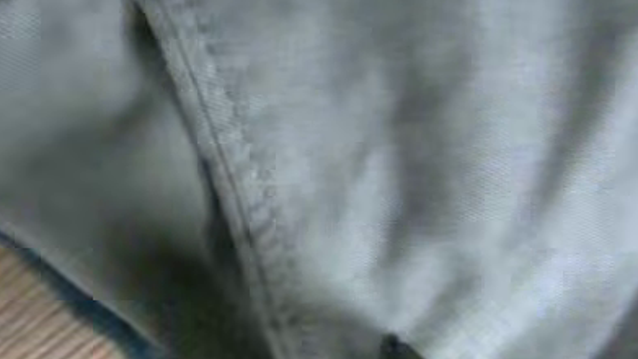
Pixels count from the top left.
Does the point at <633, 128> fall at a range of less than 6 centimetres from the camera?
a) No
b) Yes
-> a
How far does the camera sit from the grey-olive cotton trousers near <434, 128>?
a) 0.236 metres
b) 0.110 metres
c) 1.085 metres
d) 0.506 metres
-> b
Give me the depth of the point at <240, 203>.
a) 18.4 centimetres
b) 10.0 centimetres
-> b
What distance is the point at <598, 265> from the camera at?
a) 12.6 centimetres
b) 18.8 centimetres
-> a
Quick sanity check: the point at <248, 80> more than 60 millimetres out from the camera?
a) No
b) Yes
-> b
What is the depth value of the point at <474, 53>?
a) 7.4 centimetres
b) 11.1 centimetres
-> b
